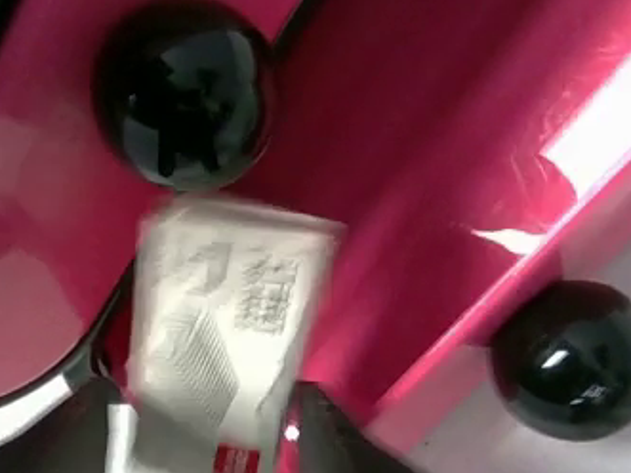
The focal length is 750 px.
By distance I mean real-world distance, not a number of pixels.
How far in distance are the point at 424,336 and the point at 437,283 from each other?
14 millimetres

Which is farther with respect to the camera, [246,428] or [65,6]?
[246,428]

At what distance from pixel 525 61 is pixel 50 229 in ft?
0.38

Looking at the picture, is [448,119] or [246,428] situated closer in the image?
[246,428]

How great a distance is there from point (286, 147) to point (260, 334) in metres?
0.09

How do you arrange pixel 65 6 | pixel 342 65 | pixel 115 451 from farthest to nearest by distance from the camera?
1. pixel 115 451
2. pixel 342 65
3. pixel 65 6

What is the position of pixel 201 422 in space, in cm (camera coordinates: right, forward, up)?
(-2.1, 13.2, -3.4)

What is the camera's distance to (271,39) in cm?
13.9

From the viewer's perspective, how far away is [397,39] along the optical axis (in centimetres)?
19.6

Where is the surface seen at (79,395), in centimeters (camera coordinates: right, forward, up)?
(-4.1, 12.5, -2.8)

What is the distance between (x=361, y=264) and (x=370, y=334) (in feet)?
0.06

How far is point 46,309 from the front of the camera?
15.3cm

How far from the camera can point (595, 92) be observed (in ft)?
0.59

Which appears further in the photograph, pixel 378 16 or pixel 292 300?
pixel 378 16

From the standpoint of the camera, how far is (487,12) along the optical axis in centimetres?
18.7

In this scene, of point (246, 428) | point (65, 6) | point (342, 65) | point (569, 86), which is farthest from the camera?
point (342, 65)

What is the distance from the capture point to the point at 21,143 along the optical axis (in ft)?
0.40

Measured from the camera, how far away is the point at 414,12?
0.19 meters

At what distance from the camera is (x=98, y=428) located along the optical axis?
132 mm

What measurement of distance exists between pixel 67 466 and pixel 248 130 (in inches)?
2.32

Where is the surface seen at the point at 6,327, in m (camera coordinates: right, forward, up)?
(-0.064, 0.149, -0.019)

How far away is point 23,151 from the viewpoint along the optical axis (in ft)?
0.40

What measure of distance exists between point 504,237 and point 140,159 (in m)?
0.10
